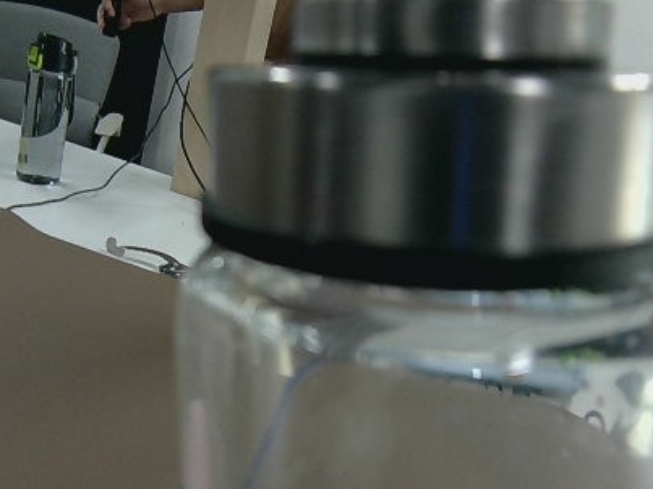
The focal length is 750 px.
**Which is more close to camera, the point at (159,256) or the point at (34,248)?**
The point at (34,248)

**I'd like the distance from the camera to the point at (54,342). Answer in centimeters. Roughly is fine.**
58 cm

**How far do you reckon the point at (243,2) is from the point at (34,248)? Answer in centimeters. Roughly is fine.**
71 cm

